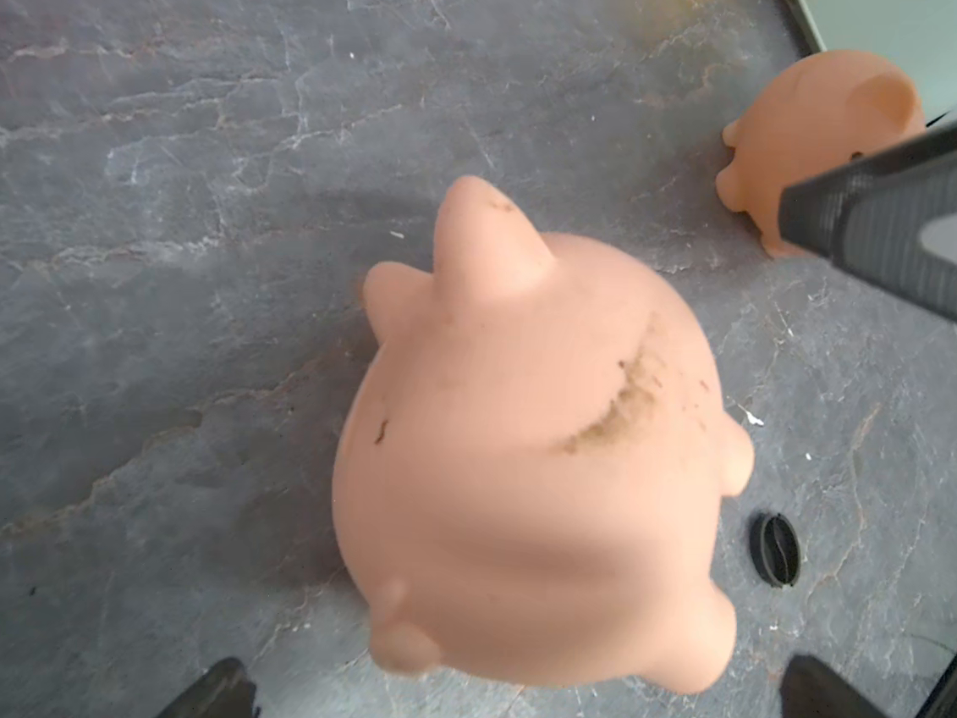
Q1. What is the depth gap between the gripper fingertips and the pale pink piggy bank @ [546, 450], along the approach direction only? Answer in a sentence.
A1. The gripper's remaining advance to be level with the pale pink piggy bank @ [546, 450] is 3.2 cm.

